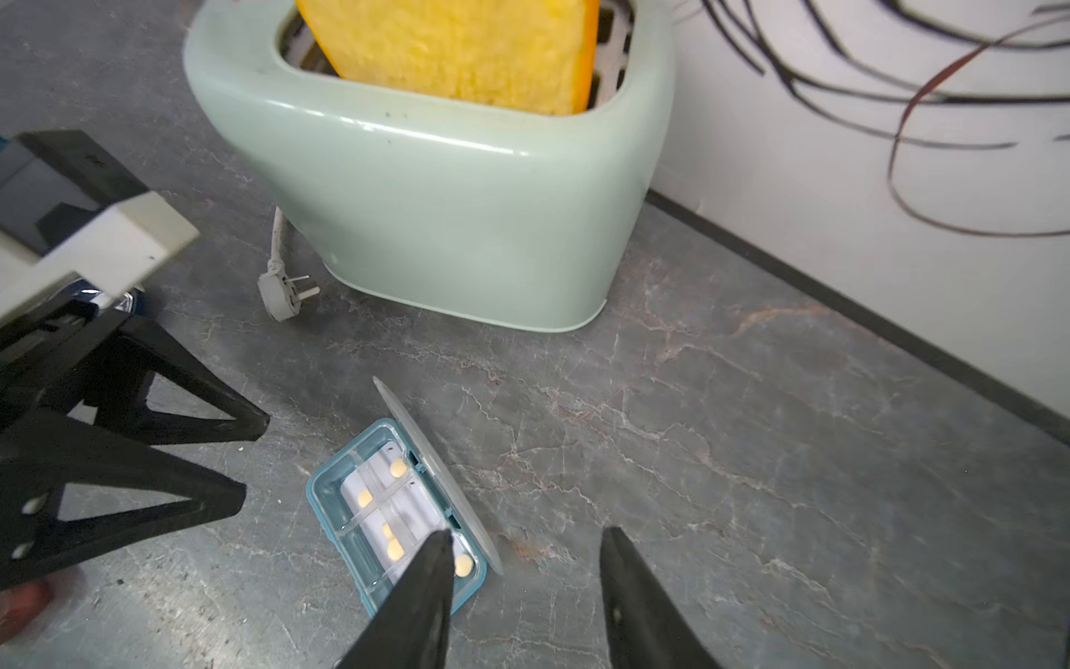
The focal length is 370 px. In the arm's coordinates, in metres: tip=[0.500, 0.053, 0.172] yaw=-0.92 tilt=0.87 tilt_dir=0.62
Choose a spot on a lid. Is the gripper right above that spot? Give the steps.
Lid: pixel (432, 461)
Where the gripper would land: (519, 522)
Gap right in the picture: about -0.054 m
Gap up in the picture: about 0.033 m
Picture right, in the arm's axes = (cos(yaw), sin(yaw)) = (cos(-0.92), sin(-0.92)) = (0.606, -0.796)
Picture up, in the arm's axes = (-sin(yaw), cos(yaw)) = (0.796, 0.606)
Move = gap right * picture right + gap up * picture up = -0.054 * (0.606, -0.796) + 0.033 * (0.796, 0.606) = (-0.006, 0.063) m
Goal = tip + move = (0.500, 0.053) + (-0.006, 0.063) = (0.494, 0.116) m
Length of the move = sqrt((-0.006)^2 + 0.063^2) = 0.063 m
Lined up (within 0.02 m)? 0.063 >= 0.02, so no
